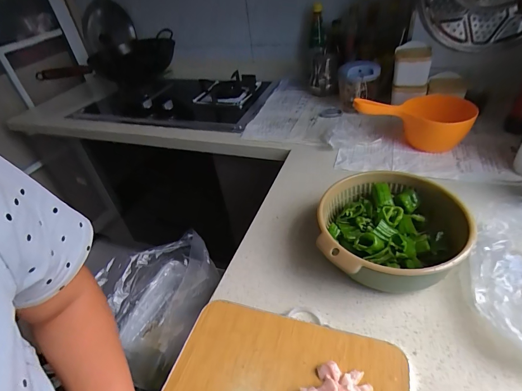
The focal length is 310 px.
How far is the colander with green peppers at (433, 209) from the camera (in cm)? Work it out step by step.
Edges: (317, 237), (476, 237)
True span ≈ 27.1 cm
Span in pixels = 476 - 317 = 159 px
Distance = focal length × true span / span in pixels = 310 × 27.1 / 159 = 52.8 cm
